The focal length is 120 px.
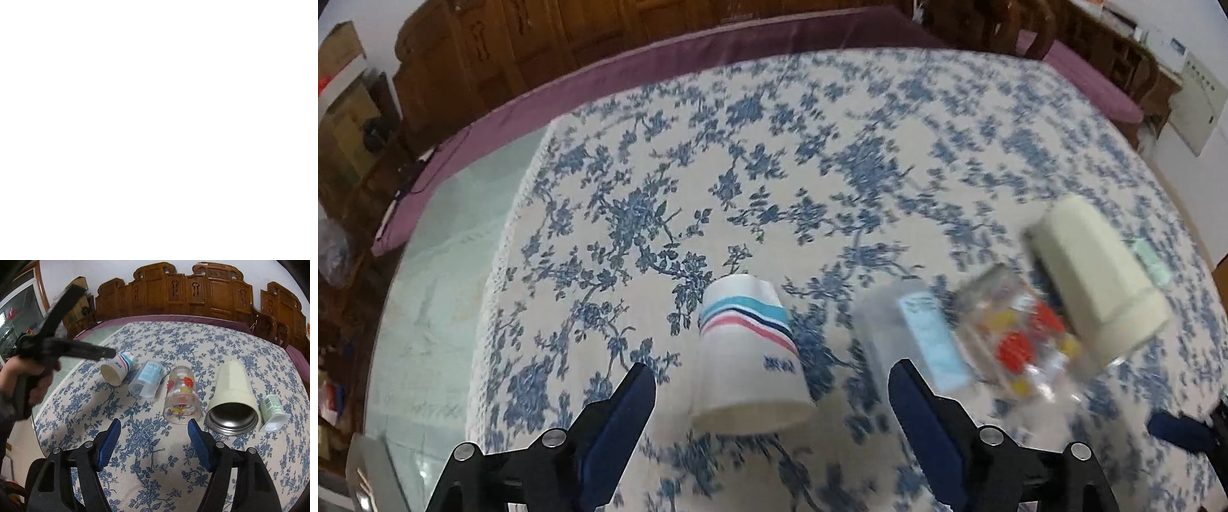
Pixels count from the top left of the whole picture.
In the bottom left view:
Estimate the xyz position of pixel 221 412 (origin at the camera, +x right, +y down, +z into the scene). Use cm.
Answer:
(11.9, 3.8, 18.6)

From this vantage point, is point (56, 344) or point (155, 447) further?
point (155, 447)

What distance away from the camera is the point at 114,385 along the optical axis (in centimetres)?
30.7

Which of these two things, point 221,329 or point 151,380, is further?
point 221,329

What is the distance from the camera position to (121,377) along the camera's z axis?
285 millimetres

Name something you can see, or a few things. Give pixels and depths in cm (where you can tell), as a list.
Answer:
- blue label [151,371]: 24.7 cm
- blue floral tablecloth [147,444]: 20.0 cm
- small green-labelled cup [273,413]
- cream steel-lined tumbler [232,397]: 13.4 cm
- striped white paper cup [117,371]: 27.5 cm

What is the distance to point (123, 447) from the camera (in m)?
0.201

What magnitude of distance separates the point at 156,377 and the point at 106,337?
1.792 ft

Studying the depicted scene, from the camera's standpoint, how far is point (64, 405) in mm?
296

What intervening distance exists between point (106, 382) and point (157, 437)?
22.1cm

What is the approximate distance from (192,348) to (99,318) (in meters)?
1.835

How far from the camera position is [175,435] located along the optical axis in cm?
20.3

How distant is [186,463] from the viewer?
0.542ft

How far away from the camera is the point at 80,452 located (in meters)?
0.062

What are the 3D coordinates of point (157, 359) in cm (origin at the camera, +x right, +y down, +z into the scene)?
(1.0, -9.4, 35.7)

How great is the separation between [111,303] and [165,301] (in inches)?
32.74

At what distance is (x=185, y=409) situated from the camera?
0.232m

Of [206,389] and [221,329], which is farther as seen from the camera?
[221,329]
